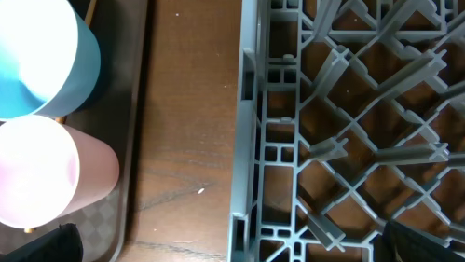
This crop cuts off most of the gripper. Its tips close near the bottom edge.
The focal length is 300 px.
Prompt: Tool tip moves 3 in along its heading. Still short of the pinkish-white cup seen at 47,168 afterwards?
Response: Yes.

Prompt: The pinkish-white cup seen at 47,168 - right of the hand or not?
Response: No.

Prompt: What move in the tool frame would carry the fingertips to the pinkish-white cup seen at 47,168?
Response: Left by 5.9 in, down by 2.3 in and forward by 5.8 in.

